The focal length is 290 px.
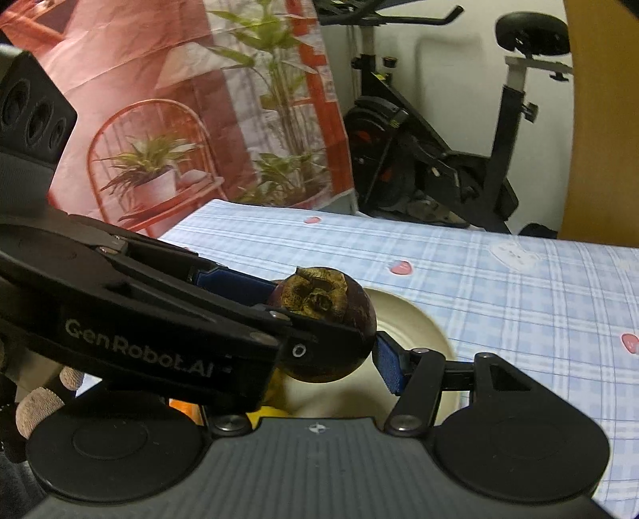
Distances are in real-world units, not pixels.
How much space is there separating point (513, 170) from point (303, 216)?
3.064 ft

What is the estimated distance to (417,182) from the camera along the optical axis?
1.070 metres

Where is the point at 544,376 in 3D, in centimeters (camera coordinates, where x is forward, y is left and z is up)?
(16.5, -17.4, -8.9)

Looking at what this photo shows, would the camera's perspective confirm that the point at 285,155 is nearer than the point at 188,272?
No

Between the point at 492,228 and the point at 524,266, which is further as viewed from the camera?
the point at 492,228

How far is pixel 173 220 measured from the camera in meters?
0.898

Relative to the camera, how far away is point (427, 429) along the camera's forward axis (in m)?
0.053

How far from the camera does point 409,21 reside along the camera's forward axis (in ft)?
2.730

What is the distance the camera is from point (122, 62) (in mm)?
586

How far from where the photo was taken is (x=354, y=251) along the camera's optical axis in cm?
35.5

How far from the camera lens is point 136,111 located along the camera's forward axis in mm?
685

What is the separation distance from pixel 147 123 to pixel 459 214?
1.055 metres

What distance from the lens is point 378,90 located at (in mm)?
968

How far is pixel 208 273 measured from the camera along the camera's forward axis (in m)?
0.154

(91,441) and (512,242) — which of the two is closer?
(91,441)

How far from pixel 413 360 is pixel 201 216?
0.559m

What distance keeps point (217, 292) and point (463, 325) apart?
0.199 m

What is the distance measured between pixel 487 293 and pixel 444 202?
2.717 ft

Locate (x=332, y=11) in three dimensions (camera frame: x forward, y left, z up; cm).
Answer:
(80.3, -6.1, 90.2)

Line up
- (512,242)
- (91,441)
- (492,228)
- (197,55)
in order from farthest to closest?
1. (492,228)
2. (197,55)
3. (512,242)
4. (91,441)

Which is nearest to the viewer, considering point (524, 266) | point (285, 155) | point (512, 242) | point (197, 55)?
point (524, 266)

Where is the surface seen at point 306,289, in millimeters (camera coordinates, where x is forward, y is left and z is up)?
(128, 4, -13)

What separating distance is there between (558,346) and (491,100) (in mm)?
1043
